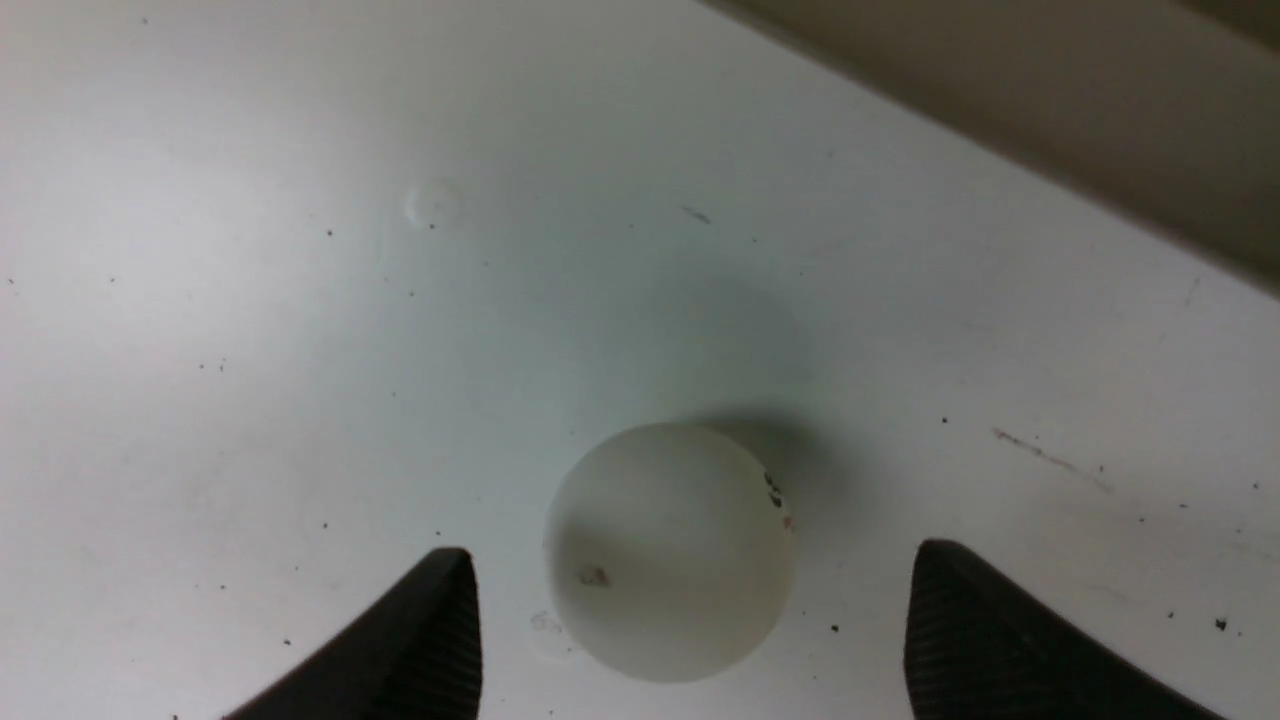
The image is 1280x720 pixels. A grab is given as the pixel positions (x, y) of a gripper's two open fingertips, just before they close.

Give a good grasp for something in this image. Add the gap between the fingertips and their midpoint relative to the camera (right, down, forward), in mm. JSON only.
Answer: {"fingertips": [[498, 506], [849, 534]], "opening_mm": 62, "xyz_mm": [2, 25, 159]}

